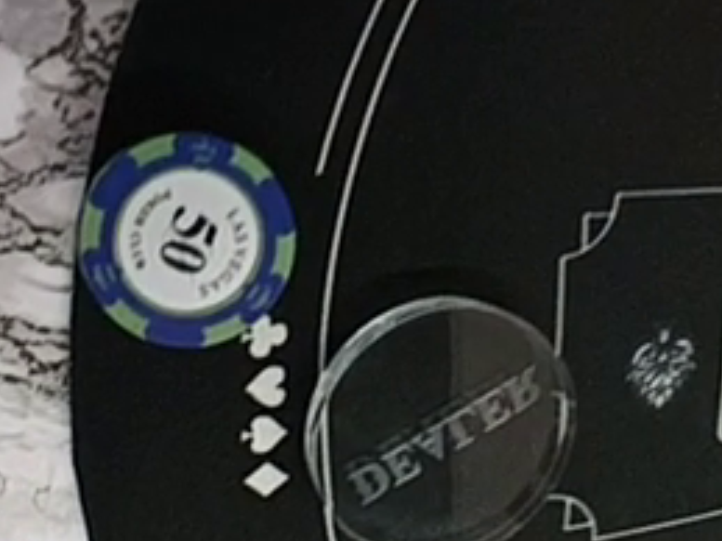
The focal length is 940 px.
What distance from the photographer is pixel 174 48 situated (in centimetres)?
18.1

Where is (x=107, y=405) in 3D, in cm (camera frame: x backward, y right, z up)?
(-18.9, -5.2, -2.9)

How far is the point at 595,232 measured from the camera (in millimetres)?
212

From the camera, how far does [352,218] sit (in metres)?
0.20

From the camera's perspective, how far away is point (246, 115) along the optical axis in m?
0.19

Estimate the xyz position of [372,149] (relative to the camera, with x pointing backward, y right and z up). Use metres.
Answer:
(-0.195, 0.002, 0.025)

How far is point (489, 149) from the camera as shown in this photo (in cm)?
20.2

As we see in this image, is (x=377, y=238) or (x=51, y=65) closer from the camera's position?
(x=51, y=65)

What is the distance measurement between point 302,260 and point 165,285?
3.4 centimetres

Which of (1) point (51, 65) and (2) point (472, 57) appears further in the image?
(2) point (472, 57)

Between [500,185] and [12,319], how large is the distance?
10.7 cm

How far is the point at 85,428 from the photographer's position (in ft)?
0.62

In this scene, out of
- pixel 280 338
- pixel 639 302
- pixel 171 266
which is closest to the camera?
pixel 171 266

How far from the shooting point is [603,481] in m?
0.23

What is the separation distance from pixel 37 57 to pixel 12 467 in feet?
0.28

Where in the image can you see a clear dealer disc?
(439, 428)

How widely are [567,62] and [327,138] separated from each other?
58 millimetres

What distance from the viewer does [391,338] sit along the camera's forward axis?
0.646 ft
